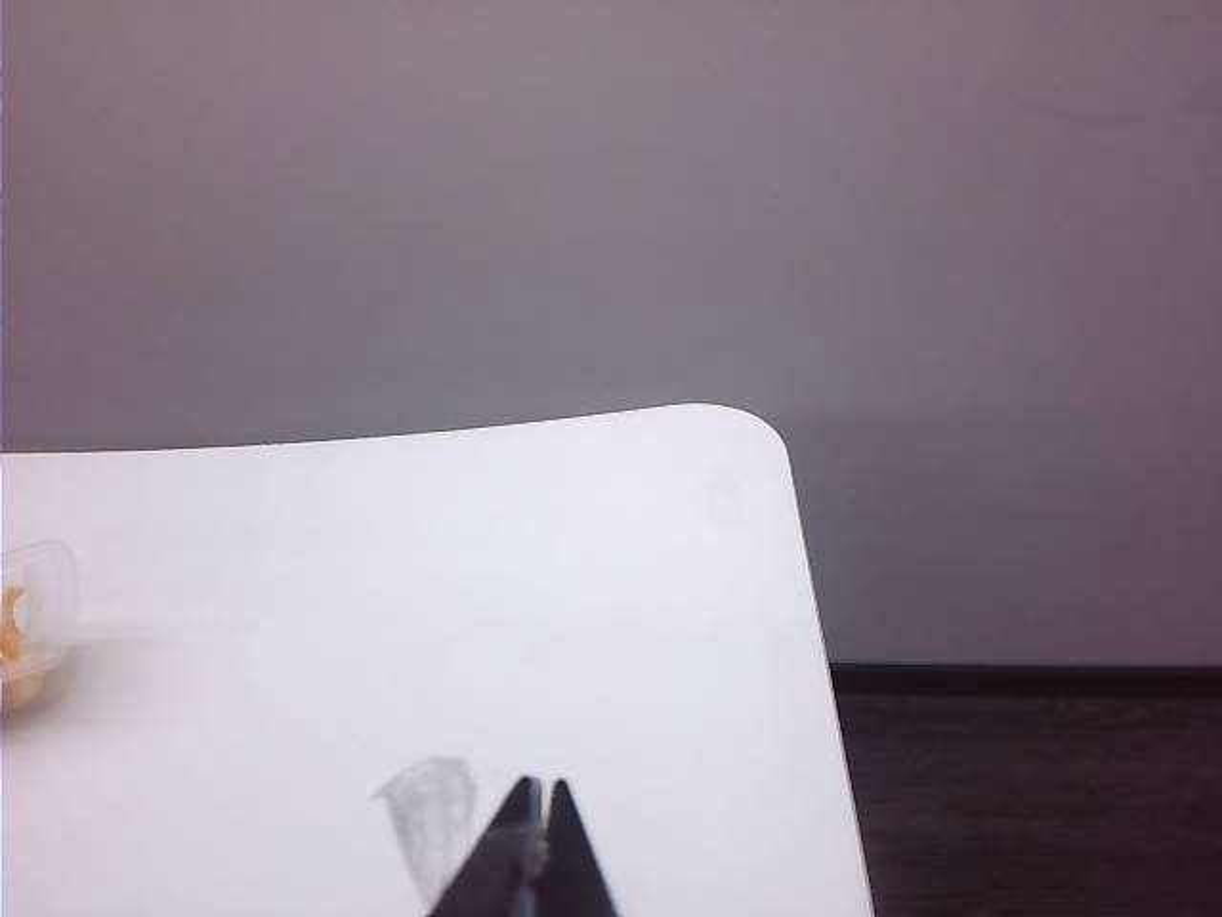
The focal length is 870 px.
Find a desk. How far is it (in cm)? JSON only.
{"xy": [480, 575], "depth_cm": 40.1}
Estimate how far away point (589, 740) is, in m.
0.328
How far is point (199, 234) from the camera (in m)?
0.780
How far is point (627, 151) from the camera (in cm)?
70.9
